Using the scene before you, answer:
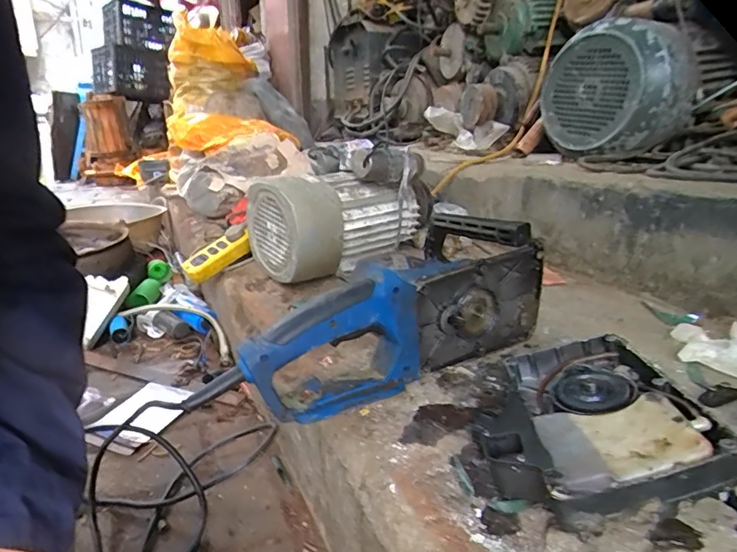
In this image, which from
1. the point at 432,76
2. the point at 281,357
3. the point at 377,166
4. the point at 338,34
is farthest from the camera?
the point at 338,34

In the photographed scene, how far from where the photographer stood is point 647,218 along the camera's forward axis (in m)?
0.714

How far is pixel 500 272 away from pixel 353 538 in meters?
0.333

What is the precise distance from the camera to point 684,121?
857 millimetres

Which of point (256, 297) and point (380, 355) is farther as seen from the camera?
point (256, 297)

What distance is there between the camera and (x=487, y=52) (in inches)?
54.75

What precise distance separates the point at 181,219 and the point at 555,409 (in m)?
1.422

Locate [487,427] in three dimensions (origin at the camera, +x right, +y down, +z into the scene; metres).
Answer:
(0.100, 0.129, 0.412)

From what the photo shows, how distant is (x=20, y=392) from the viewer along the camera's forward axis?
261mm

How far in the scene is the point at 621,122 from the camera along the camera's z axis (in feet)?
2.789

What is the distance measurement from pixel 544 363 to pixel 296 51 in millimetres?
2127

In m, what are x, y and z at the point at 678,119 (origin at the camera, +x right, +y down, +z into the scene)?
(0.523, -0.265, 0.854)

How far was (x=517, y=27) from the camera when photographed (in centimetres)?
127.6

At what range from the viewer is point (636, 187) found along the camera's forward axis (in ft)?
2.394

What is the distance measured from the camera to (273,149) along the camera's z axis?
149.1cm

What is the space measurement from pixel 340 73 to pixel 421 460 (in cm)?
205.3

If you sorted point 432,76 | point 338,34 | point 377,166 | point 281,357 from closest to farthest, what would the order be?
point 281,357 → point 377,166 → point 432,76 → point 338,34

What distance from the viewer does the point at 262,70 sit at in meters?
2.331

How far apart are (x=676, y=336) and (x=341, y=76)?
75.34 inches

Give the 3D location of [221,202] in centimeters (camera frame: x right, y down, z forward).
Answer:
(-40.5, -20.1, 130.5)

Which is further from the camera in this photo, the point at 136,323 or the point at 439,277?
the point at 136,323

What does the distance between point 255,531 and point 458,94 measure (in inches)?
50.10

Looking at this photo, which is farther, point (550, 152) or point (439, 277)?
point (550, 152)
